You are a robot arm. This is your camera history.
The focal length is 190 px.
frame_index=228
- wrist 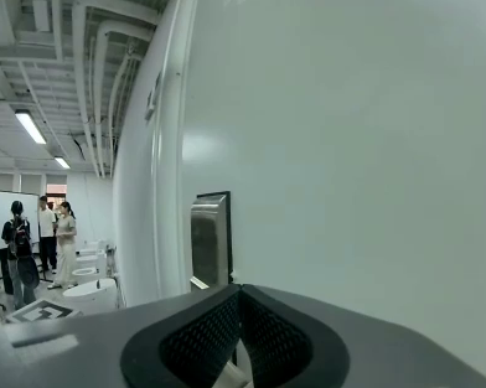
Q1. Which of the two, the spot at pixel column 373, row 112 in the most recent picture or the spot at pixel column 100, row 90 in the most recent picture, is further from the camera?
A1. the spot at pixel column 100, row 90 in the most recent picture

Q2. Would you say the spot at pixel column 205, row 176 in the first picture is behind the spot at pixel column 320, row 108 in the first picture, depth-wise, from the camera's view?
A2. yes

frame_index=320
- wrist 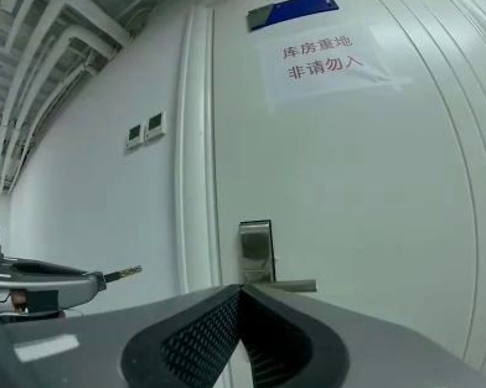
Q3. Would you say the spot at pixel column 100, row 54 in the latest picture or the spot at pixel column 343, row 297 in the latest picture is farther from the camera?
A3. the spot at pixel column 100, row 54 in the latest picture

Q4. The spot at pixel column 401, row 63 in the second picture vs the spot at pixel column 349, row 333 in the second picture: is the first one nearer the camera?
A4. no

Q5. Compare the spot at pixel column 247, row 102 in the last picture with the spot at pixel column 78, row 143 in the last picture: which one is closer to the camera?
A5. the spot at pixel column 247, row 102 in the last picture

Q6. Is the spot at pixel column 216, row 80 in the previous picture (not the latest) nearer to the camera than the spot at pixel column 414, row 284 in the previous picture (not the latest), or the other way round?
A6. the spot at pixel column 414, row 284 in the previous picture (not the latest)

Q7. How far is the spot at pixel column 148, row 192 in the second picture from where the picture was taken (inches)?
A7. 20.7 inches

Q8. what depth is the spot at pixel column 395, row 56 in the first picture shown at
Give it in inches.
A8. 2.7 inches

